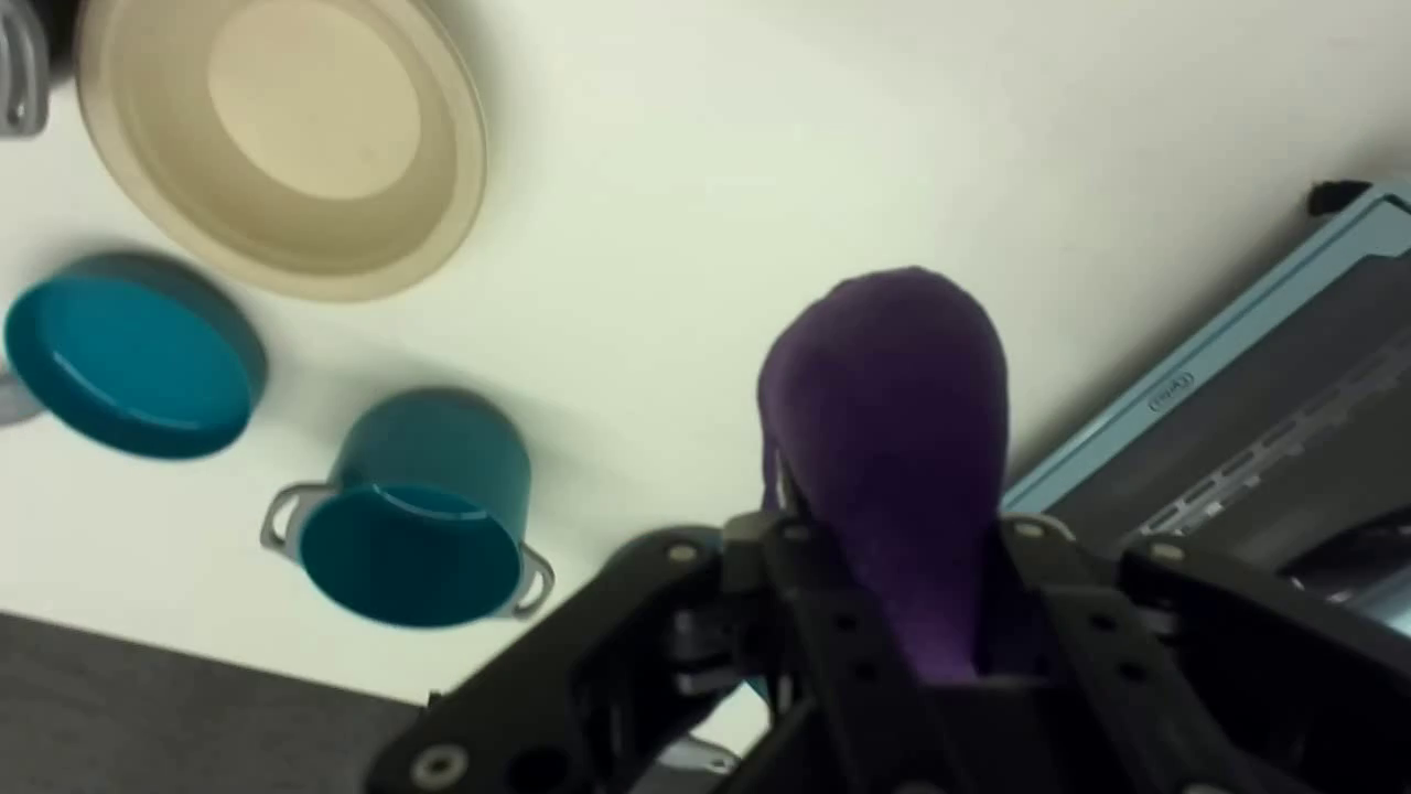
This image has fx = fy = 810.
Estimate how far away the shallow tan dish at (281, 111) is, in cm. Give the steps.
Physical size: about 15.6 cm
Opposite edges: (98, 150), (484, 150)
Size in the image = 484 - 98 = 386 px
Depth = focal length * physical size / size in the image = 810 * 15.6 / 386 = 32.7 cm
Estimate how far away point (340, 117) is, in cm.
36.0
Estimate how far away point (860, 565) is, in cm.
13.7
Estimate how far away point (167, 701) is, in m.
0.904
